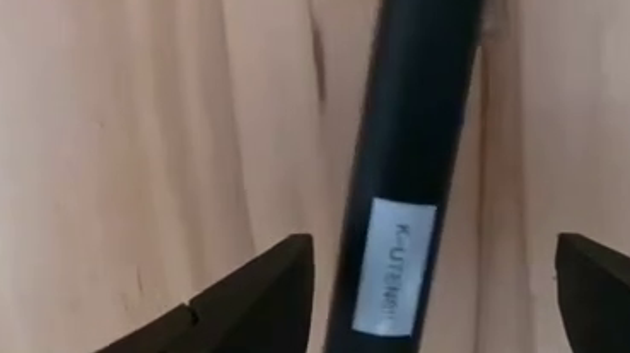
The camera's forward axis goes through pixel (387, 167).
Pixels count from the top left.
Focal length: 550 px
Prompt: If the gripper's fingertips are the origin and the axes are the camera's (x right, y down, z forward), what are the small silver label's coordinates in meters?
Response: (-0.008, -0.008, -0.006)

